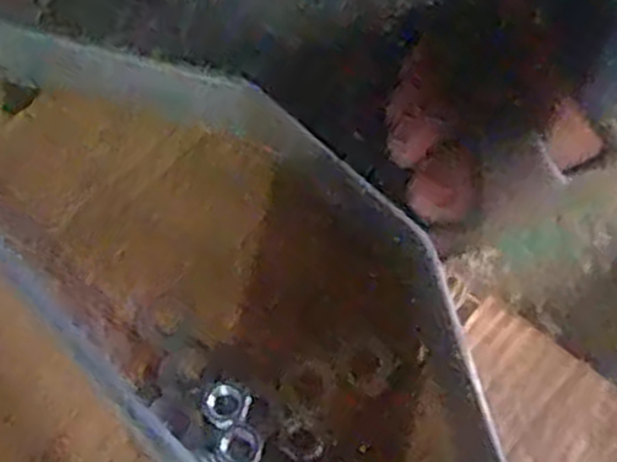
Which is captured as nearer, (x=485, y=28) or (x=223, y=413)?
(x=223, y=413)

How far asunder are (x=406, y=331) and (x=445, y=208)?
57 mm

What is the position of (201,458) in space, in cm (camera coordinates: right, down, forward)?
(-4.3, 9.2, 36.2)

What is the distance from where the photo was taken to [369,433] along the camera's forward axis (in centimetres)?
38.2

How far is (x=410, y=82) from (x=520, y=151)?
0.219 ft

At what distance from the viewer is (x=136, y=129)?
0.439 m

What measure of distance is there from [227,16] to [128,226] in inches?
5.36

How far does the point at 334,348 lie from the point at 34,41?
0.196 m

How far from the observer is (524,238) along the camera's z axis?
0.432 meters

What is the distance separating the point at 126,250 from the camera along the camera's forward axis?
41.3 centimetres

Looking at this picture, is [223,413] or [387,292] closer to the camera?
[223,413]

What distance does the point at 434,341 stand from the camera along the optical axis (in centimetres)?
40.1

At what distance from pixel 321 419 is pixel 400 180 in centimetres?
11.5

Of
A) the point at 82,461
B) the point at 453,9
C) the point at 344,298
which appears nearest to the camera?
the point at 82,461

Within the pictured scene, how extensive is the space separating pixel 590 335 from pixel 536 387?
0.038m

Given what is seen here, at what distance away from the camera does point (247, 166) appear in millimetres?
433

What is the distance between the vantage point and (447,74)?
1.444 ft

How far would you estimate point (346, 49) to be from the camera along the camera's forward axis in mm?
480

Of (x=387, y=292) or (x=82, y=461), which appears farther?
(x=387, y=292)

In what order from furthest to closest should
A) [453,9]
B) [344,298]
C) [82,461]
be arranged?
1. [453,9]
2. [344,298]
3. [82,461]

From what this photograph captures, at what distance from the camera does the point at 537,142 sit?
1.344 ft

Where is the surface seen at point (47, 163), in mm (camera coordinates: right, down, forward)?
(-124, -32, 429)

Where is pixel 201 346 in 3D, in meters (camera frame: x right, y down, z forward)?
(-0.046, 0.050, 0.392)
